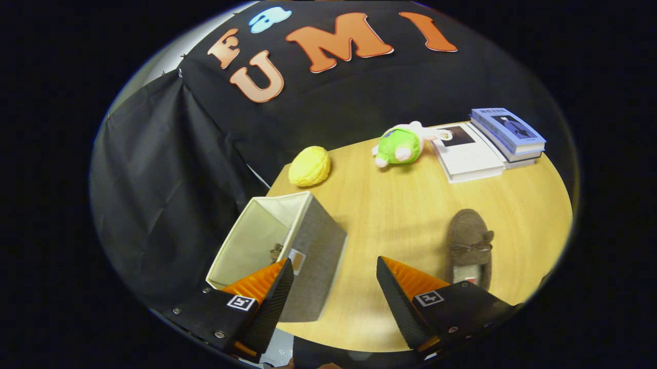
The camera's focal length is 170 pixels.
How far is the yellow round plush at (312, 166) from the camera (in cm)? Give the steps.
Physical size ≈ 14.0 cm
Opposite edges: (290, 166), (330, 166)
Size in the image = 330 - 290 = 40 px
Depth = focal length * physical size / size in the image = 170 * 14.0 / 40 = 59.5 cm
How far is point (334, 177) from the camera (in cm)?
57.9
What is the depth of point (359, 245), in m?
0.353
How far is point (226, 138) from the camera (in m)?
0.844
